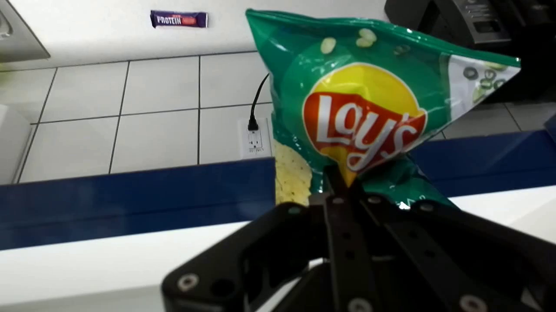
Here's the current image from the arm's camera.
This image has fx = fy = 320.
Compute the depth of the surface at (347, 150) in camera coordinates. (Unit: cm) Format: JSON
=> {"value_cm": 14.7}
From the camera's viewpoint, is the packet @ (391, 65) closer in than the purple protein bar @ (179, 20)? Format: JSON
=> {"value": true}
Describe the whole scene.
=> A black gripper holds a shiny green Lay's chip bag in the foreground. Behind it are white tiles with a power outlet, a dark blue band and white surfaces. A small dark purple wrapper marked PROTEIN lies near the top, and part of a black object shows at the upper right.
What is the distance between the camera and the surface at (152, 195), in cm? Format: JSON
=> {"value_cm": 33.4}
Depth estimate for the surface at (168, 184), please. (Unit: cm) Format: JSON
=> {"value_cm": 34.0}
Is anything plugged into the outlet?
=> Yes, a black cord is plugged into it.
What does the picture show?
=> A black gripper is holding a green bag of Lay's chips, with a white surface and a tiled area behind it.
